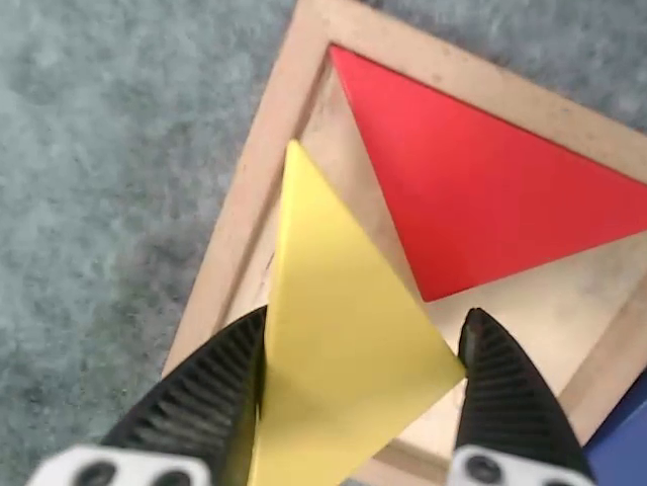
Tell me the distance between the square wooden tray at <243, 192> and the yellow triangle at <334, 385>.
approx. 0.053 m

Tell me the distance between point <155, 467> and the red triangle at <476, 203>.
approx. 0.089 m

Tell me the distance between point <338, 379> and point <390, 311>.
approx. 0.020 m

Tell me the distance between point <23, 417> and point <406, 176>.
approx. 0.157 m

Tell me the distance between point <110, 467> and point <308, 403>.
approx. 0.046 m

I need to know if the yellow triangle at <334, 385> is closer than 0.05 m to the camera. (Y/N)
N

